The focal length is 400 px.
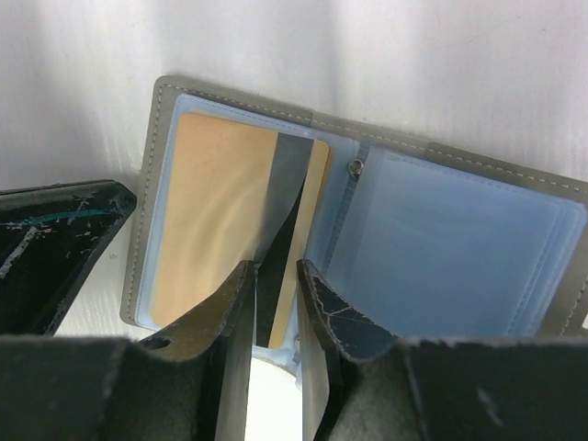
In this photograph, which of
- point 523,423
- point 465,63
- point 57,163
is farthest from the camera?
point 57,163

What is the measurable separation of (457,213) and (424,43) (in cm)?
6.1

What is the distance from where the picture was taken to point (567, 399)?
1.23 inches

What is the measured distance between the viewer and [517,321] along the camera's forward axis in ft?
0.507

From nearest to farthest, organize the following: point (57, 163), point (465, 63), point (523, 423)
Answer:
1. point (523, 423)
2. point (465, 63)
3. point (57, 163)

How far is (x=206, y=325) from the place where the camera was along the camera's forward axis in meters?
0.084

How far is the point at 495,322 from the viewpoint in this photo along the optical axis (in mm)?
155

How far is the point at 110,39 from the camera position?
144 mm

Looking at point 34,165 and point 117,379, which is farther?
point 34,165

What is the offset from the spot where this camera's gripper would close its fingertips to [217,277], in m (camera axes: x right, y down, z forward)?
(-0.024, 0.006, 0.011)

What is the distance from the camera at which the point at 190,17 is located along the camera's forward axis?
14.0 centimetres

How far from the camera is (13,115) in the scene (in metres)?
0.153

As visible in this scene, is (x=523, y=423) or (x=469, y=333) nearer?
(x=523, y=423)

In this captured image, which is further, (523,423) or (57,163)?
(57,163)

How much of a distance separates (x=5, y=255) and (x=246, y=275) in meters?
0.074

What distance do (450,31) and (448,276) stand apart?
87 mm

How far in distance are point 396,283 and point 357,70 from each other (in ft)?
0.266

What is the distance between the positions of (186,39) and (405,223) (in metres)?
0.106

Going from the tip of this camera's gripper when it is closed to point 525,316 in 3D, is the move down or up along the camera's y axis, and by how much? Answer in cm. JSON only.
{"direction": "down", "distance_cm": 1.9}

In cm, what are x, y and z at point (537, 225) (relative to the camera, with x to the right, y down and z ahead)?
(8.9, 0.2, 14.8)

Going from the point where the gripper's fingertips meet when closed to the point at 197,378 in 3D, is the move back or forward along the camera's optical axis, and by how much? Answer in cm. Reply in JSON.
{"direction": "back", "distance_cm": 10.3}

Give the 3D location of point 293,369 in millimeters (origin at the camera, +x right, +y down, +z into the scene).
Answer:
(0, 63, 168)

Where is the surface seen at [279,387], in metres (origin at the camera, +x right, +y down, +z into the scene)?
(-0.006, 0.072, 0.171)

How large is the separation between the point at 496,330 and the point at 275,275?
3.45 inches

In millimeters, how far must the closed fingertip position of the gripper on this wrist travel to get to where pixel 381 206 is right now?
48

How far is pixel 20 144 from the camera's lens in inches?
6.14

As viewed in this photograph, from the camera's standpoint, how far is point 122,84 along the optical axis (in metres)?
0.147
